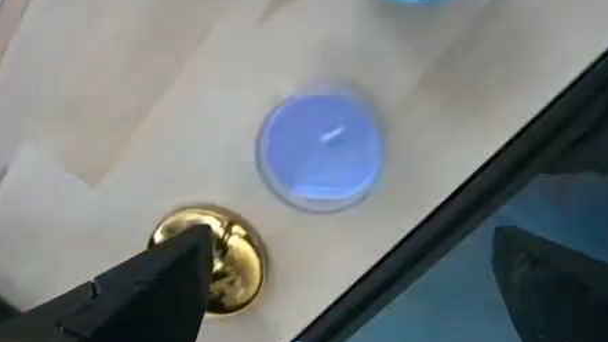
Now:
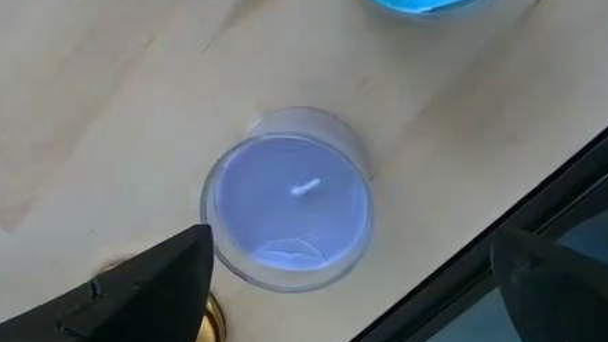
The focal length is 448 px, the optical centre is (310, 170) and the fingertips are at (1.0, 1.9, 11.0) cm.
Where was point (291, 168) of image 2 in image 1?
[322, 119]
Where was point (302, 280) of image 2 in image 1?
[330, 205]
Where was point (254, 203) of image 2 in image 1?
[294, 149]
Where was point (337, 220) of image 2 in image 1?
[356, 163]
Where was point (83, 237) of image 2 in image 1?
[156, 190]
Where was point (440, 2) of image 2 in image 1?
out of view
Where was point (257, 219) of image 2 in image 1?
[296, 163]
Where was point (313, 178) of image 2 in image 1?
[339, 126]
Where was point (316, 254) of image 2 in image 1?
[340, 187]
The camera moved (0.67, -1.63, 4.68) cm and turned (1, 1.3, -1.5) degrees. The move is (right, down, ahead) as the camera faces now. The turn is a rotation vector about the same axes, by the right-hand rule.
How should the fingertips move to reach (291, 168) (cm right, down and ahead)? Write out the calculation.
Same point in image 1: (322, 119)
Lens distortion: small
Without the rotation = (322, 119) rotated by (-1, -1.3, 1.5) degrees = (313, 127)
Disparity in y = 127 - 168 = -41 px
Pixels from centre = 127 - 170 = -43 px
Depth = (focal length * move down - pixels from centre * move ahead) / disparity = (448 * (-1.63) - (-43) * 4.68) / (-41) = (-730.24 - (-201.24)) / (-41) = -529 / (-41) = 12.9 cm
Right of the camera = (x - centre x) * depth / focal length = (291 - 310) * 12.9 / 448 = -0.5 cm
Down from the camera = (y - centre y) * depth / focal length = (168 - 170) * 12.9 / 448 = -0.1 cm
From the fingertips = (right, down, depth) - fingertips = (-0.5, -0.1, 12.9) - (1.0, 1.9, 11.0) = (-1.5, -2.0, 1.9) cm
Between the fingers? no
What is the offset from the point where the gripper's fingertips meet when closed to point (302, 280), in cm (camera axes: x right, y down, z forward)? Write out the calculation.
Same point in image 1: (330, 205)
Lens distortion: small
Without the rotation = (330, 205) rotated by (-1, -1.3, 1.5) degrees = (319, 213)
Disparity in y = 213 - 280 = -67 px
Pixels from centre = 213 - 170 = 43 px
Depth = (focal length * move down - pixels from centre * move ahead) / disparity = (448 * (-1.63) - 43 * 4.68) / (-67) = (-730.24 - 201.24) / (-67) = -931.48 / (-67) = 13.9 cm
Right of the camera = (x - centre x) * depth / focal length = (302 - 310) * 13.9 / 448 = -0.2 cm
Down from the camera = (y - centre y) * depth / focal length = (280 - 170) * 13.9 / 448 = 3.4 cm
From the fingertips = (right, down, depth) - fingertips = (-0.2, 3.4, 13.9) - (1.0, 1.9, 11.0) = (-1.2, 1.5, 2.9) cm
Between the fingers? no
